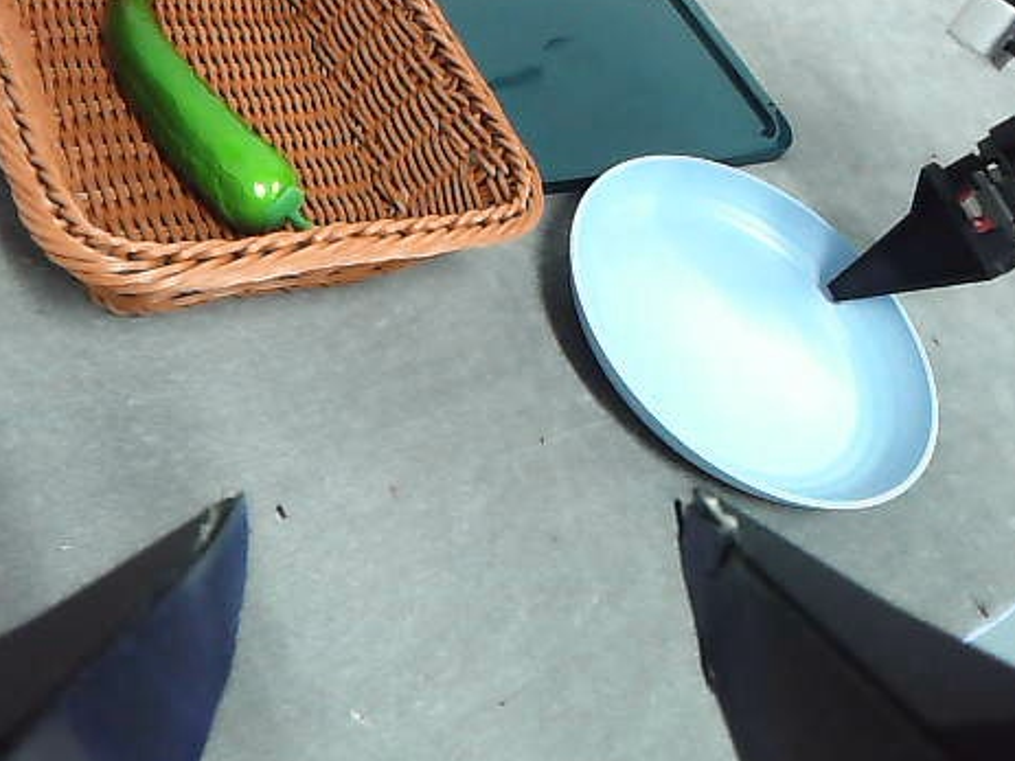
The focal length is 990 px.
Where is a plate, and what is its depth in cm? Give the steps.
Pixel: (781, 430)
Opposite edges: (610, 171), (888, 502)
Size in the image = √((888 - 610)² + (502 - 171)²) = 432 px
Physical size ≈ 19.7 cm
Depth = focal length × physical size / size in the image = 990 × 19.7 / 432 = 45.1 cm
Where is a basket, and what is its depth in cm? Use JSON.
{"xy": [14, 84], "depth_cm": 32.2}
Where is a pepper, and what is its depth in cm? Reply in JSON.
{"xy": [202, 123], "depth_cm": 37.3}
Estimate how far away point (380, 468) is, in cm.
36.9
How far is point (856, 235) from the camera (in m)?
0.589
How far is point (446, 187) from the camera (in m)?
0.418
